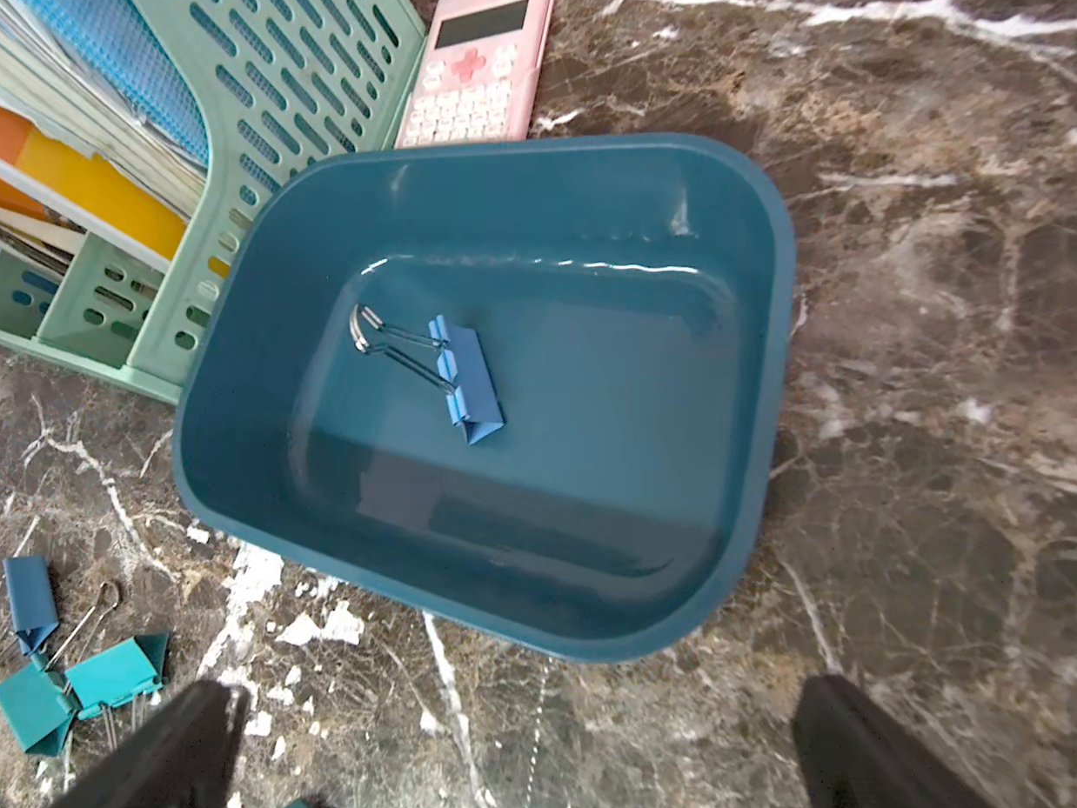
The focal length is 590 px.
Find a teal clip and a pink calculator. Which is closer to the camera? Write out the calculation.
Teal clip: at (117, 674), depth ≈ 30.1 cm
Pink calculator: at (476, 83), depth ≈ 33.2 cm
Comparison: 30.1 < 33.2
Answer: teal clip
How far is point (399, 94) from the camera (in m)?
0.368
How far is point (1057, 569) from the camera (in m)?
0.178
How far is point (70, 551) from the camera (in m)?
0.365
